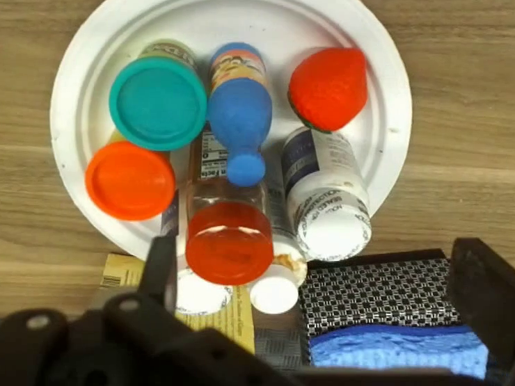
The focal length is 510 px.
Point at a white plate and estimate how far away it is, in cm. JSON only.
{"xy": [211, 1], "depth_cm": 28.1}
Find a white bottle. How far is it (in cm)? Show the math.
Location: (326, 190)
Edge pixels: (286, 198), (364, 188)
Apparent size = sqrt((364 - 286)^2 + (198 - 188)^2) = 79 px
Physical size: about 4.2 cm
Depth = focal length * physical size / apparent size = 510 * 4.2 / 79 = 27.1 cm
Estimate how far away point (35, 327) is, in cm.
10.4
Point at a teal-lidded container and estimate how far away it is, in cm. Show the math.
Location: (159, 93)
Edge pixels: (141, 53), (174, 149)
Apparent size = sqrt((174 - 141)^2 + (149 - 53)^2) = 102 px
Physical size: about 5.2 cm
Depth = focal length * physical size / apparent size = 510 * 5.2 / 102 = 26.0 cm
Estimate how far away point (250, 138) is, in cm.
24.2
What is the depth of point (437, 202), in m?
0.364
